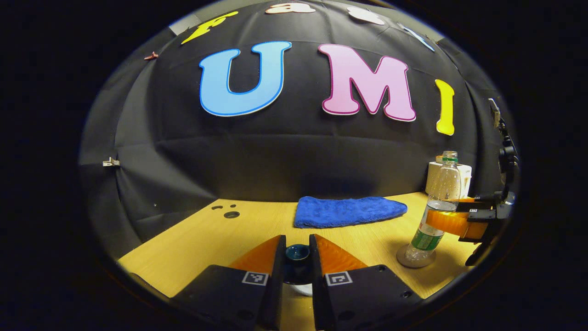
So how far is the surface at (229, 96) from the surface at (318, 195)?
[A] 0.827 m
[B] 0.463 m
[B] 0.463 m
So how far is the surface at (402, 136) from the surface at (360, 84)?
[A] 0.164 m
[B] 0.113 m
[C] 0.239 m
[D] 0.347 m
[C] 0.239 m
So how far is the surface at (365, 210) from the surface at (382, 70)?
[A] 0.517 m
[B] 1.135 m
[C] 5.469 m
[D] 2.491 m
[A] 0.517 m
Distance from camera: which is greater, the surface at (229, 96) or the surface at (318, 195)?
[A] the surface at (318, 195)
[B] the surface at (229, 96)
[A] the surface at (318, 195)
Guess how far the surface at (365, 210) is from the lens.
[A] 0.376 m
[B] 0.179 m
[A] 0.376 m
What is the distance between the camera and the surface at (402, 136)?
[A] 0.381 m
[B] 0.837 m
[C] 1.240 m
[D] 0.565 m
[A] 0.381 m
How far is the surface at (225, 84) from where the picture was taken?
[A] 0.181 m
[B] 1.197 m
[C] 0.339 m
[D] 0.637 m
[C] 0.339 m
